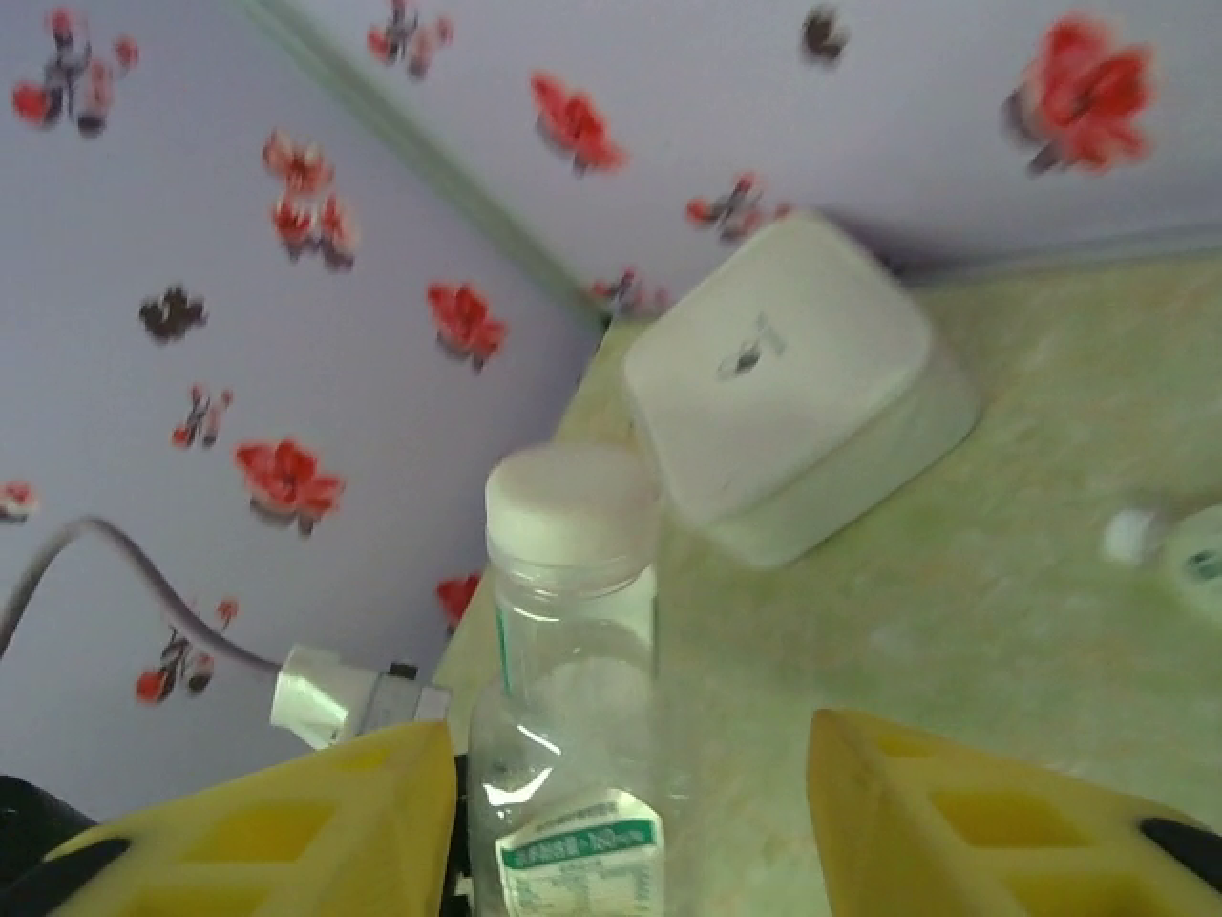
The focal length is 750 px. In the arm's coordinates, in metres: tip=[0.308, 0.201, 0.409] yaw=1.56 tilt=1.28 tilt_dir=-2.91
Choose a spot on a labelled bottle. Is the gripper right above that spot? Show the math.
Labelled bottle: pixel (566, 807)
Going straight down, the gripper lands: below the picture
Error right in the picture ≈ -0.074 m
Error up in the picture ≈ 0.027 m
Picture right, in the arm's axes = (cos(yaw), sin(yaw)) = (cos(1.56), sin(1.56)) = (0.011, 1.000)
Picture up, in the arm's axes = (-sin(yaw), cos(yaw)) = (-1.000, 0.011)
Move = error right × picture right + error up × picture up = -0.074 × (0.011, 1.000) + 0.027 × (-1.000, 0.011) = (-0.028, -0.074) m
Goal = tip + move = (0.308, 0.201) + (-0.028, -0.074) = (0.280, 0.127) m
Length of the move = √((-0.028)² + (-0.074)²) = 0.079 m
Lined up (within 0.02 m)? 0.079 ≥ 0.02, so no
